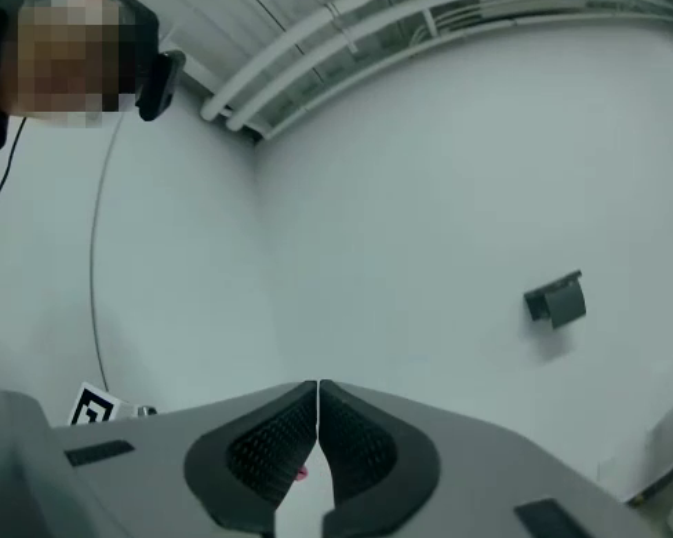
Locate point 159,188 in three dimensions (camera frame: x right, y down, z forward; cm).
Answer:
(-70.9, -34.4, 65.4)

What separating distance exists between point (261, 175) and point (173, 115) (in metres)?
0.657

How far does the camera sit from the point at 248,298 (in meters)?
0.905

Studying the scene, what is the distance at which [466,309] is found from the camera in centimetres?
62.0

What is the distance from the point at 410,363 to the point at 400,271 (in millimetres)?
333

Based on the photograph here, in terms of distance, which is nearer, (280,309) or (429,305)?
(429,305)

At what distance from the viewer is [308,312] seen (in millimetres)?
910

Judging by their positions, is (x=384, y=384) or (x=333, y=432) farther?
(x=384, y=384)

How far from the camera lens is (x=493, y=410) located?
49.7cm

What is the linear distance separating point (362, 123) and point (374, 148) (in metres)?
0.209

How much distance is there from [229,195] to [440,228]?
3.416 feet

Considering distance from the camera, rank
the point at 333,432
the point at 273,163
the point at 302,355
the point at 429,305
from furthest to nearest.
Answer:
1. the point at 273,163
2. the point at 302,355
3. the point at 429,305
4. the point at 333,432

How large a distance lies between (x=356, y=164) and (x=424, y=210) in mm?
407

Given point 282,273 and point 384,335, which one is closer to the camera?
point 384,335

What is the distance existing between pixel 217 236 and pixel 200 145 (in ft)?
1.928

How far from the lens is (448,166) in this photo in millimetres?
740

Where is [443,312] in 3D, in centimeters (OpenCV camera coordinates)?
(36.1, 14.2, 65.4)

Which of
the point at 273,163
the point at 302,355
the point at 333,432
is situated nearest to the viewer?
the point at 333,432

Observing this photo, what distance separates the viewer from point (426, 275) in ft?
2.321

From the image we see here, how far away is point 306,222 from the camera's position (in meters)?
1.021

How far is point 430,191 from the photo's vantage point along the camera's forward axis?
75.8 centimetres

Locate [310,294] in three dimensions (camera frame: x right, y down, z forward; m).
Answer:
(-0.115, 0.115, 0.923)

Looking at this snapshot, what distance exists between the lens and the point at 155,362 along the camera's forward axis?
1.482ft
